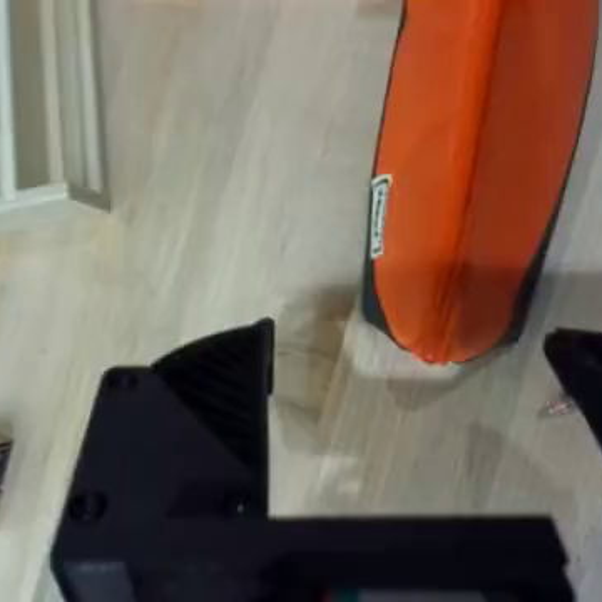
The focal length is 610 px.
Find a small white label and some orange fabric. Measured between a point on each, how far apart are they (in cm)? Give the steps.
Small white label: pixel (383, 183), depth ≈ 27.8 cm
Orange fabric: pixel (495, 56), depth ≈ 22.0 cm
Difference in the image plane ≈ 4.5 cm
Depth difference = 27.8 − 22.0 = 5.8 cm
Total distance = √(difference in the image plane² + depth difference²) = √(4.5² + 5.8²) = 7.3 cm
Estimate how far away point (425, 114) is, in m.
0.24
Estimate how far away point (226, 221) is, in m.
0.35
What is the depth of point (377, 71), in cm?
32.9
